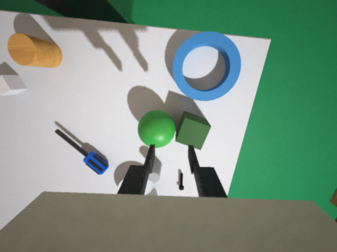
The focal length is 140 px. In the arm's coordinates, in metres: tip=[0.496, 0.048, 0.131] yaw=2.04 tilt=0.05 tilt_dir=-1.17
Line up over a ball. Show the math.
Ball: pixel (156, 128)
Spot straight below the gripper: (173, 129)
Error right in the image ≈ -0.026 m
Error up in the image ≈ 0.006 m
Image right, in the arm's axes = (cos(yaw), sin(yaw)) = (cos(2.04), sin(2.04)) = (-0.452, 0.892)
Image up, in the arm's axes = (-sin(yaw), cos(yaw)) = (-0.892, -0.452)
Move = error right × image right + error up × image up = -0.026 × (-0.452, 0.892) + 0.006 × (-0.892, -0.452) = (0.006, -0.026) m
Target = tip + move = (0.496, 0.048) + (0.006, -0.026) = (0.502, 0.022) m
Length of the move = √(0.006² + (-0.026)²) = 0.027 m
Lined up to begin with (within 0.02 m)? 0.027 ≥ 0.02, so no
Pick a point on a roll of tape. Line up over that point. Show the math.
Roll of tape: pixel (228, 56)
Spot straight below the gripper: (173, 129)
Error right in the image ≈ 0.086 m
Error up in the image ≈ 0.114 m
Image right, in the arm's axes = (cos(yaw), sin(yaw)) = (cos(2.04), sin(2.04)) = (-0.452, 0.892)
Image up, in the arm's axes = (-sin(yaw), cos(yaw)) = (-0.892, -0.452)
Move = error right × image right + error up × image up = 0.086 × (-0.452, 0.892) + 0.114 × (-0.892, -0.452) = (-0.141, 0.025) m
Target = tip + move = (0.496, 0.048) + (-0.141, 0.025) = (0.355, 0.073) m
Length of the move = √((-0.141)² + 0.025²) = 0.143 m
Lined up to begin with (within 0.02 m)? 0.143 ≥ 0.02, so no
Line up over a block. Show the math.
Block: pixel (8, 84)
Spot straight below the gripper: (173, 129)
Error right in the image ≈ -0.311 m
Error up in the image ≈ 0.074 m
Image right, in the arm's axes = (cos(yaw), sin(yaw)) = (cos(2.04), sin(2.04)) = (-0.452, 0.892)
Image up, in the arm's axes = (-sin(yaw), cos(yaw)) = (-0.892, -0.452)
Move = error right × image right + error up × image up = -0.311 × (-0.452, 0.892) + 0.074 × (-0.892, -0.452) = (0.075, -0.311) m
Target = tip + move = (0.496, 0.048) + (0.075, -0.311) = (0.571, -0.263) m
Length of the move = √(0.075² + (-0.311)²) = 0.320 m
Lined up to begin with (within 0.02 m)? 0.320 ≥ 0.02, so no
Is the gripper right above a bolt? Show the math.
Bolt: pixel (181, 186)
Spot straight below the gripper: (173, 129)
Error right in the image ≈ 0.016 m
Error up in the image ≈ -0.144 m
Image right, in the arm's axes = (cos(yaw), sin(yaw)) = (cos(2.04), sin(2.04)) = (-0.452, 0.892)
Image up, in the arm's axes = (-sin(yaw), cos(yaw)) = (-0.892, -0.452)
Move = error right × image right + error up × image up = 0.016 × (-0.452, 0.892) + (-0.144) × (-0.892, -0.452) = (0.121, 0.079) m
Target = tip + move = (0.496, 0.048) + (0.121, 0.079) = (0.617, 0.127) m
Length of the move = √(0.121² + 0.079²) = 0.145 m
Lined up (within 0.02 m)? 0.145 ≥ 0.02, so no
